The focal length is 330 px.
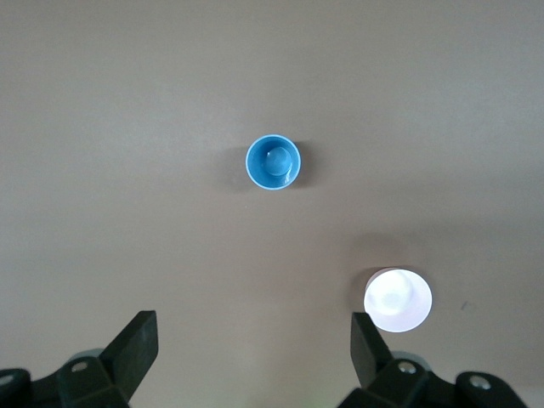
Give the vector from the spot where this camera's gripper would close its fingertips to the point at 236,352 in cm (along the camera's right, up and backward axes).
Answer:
(-6.6, -22.7, -49.3)

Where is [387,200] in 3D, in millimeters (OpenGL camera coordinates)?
(202, 13, -592)

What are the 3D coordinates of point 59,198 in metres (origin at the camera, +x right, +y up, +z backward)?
(-0.415, 0.018, -0.629)

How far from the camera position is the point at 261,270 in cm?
62.7

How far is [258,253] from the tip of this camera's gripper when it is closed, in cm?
45.9

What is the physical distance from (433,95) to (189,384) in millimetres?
723

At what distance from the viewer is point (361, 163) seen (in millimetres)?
584

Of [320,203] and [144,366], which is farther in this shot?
[320,203]

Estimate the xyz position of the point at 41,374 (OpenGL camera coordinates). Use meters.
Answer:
(-0.495, -0.354, -0.693)

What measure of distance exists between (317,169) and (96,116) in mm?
415

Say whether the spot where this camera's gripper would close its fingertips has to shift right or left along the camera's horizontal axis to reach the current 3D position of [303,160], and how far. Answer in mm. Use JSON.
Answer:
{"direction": "right", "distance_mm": 63}

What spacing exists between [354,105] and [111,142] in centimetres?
44.5

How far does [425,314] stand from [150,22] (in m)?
0.711

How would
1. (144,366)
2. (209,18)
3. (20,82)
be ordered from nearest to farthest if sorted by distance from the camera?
(144,366) < (209,18) < (20,82)

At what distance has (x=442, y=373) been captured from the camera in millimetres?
636

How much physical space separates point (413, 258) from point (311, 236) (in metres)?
0.192

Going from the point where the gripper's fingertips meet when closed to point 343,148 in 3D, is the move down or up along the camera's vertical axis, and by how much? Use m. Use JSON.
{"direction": "up", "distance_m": 0.167}

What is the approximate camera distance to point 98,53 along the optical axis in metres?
0.582

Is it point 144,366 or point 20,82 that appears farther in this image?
point 20,82

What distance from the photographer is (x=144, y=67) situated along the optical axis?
0.581 m

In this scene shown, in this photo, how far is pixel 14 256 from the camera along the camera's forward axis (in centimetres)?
65.3

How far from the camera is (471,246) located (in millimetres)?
595

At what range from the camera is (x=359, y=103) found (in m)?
0.568

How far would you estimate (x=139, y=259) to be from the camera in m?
0.638

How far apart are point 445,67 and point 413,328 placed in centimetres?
47.4

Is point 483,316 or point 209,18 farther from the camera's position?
point 483,316

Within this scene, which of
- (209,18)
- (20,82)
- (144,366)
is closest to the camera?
(144,366)
